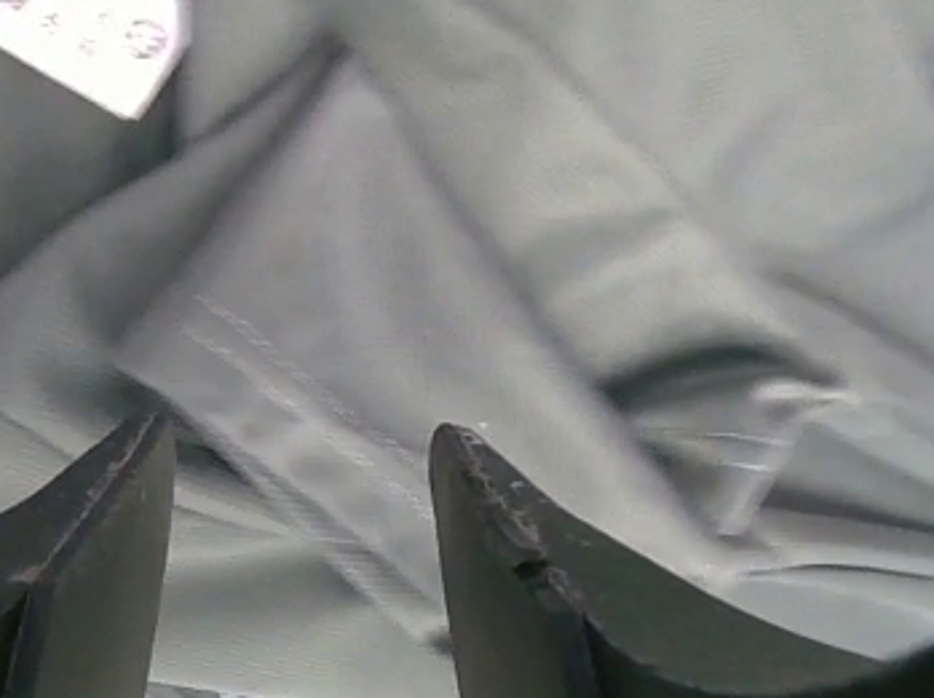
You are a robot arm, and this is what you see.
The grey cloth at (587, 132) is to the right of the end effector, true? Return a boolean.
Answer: true
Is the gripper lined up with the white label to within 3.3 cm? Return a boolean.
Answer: false
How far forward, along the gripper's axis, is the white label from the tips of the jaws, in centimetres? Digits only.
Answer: 7
